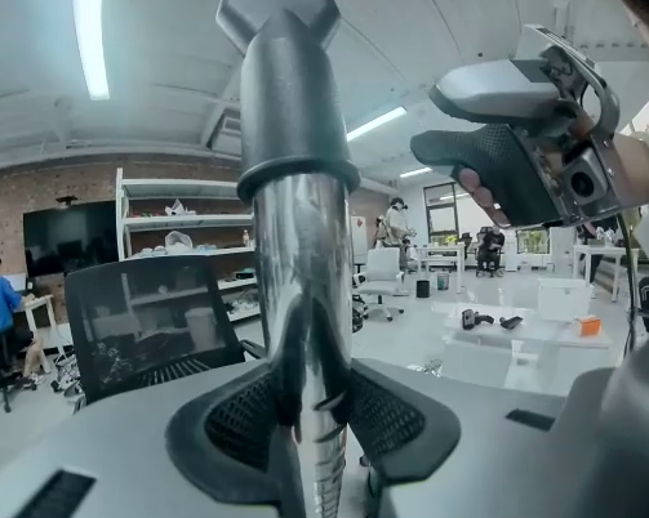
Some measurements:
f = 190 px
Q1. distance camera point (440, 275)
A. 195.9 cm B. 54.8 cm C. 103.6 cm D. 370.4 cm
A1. D

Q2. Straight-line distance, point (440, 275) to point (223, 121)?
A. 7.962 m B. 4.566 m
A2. B

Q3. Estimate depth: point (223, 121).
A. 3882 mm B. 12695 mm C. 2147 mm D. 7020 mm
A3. C

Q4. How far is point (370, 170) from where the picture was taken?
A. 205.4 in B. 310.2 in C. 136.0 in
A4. A

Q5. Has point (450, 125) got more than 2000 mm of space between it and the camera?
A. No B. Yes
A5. B

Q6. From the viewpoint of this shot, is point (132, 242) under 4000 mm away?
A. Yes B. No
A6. A

